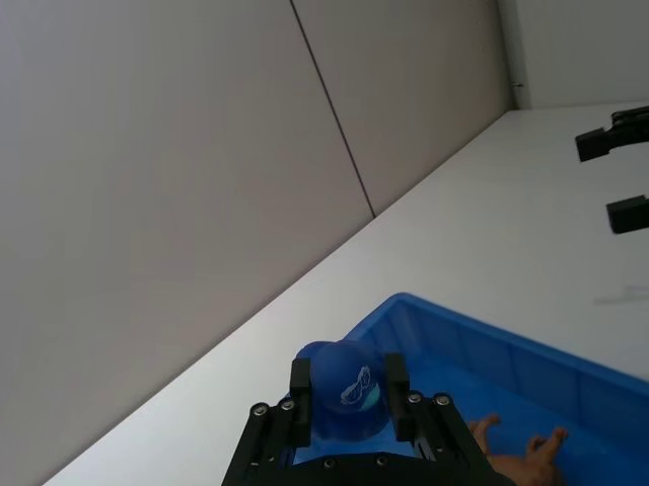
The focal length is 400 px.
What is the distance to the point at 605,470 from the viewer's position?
26.0 centimetres

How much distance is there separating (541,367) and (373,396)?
17.4 cm

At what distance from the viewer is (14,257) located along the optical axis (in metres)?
0.393

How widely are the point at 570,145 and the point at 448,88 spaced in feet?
0.742

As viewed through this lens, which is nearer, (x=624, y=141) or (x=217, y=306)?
(x=624, y=141)

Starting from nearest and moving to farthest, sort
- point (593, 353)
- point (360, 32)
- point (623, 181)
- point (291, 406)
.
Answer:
point (291, 406) → point (593, 353) → point (623, 181) → point (360, 32)

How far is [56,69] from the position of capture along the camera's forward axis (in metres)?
0.391

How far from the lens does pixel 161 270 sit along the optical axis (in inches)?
18.87

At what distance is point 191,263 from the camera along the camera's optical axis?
500mm

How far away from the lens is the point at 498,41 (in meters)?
0.773

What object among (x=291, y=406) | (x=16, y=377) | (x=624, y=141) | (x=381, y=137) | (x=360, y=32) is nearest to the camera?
(x=291, y=406)

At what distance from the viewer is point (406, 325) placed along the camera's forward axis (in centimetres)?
36.4

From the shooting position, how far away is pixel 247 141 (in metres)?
0.519

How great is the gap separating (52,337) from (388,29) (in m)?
0.613

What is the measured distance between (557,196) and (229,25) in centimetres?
46.8

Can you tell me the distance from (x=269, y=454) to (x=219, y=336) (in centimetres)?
43.2

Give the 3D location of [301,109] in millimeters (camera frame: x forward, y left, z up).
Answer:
(558, 34, 177)

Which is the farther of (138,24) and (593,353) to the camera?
(138,24)

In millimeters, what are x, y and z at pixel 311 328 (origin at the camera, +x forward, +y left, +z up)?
(486, 17, -112)

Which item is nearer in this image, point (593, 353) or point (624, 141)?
point (624, 141)

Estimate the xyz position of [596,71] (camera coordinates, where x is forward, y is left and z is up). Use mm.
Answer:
(674, -461, 282)

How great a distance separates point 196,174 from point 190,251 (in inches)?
3.76

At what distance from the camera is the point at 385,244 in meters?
0.589
